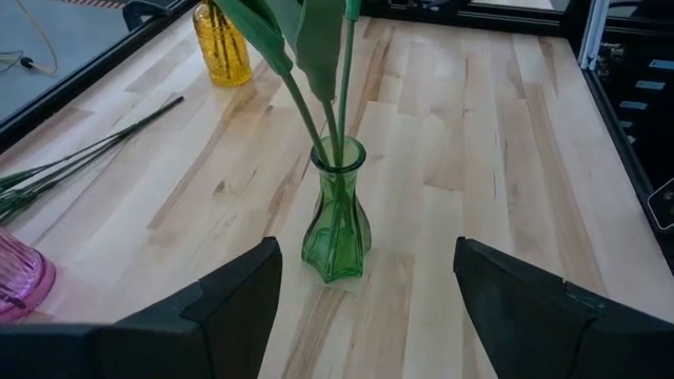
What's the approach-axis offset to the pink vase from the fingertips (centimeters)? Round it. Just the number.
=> 14
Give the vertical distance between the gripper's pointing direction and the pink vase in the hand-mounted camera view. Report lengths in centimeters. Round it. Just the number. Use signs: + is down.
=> 10
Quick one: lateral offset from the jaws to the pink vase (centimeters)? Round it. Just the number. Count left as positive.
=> 27
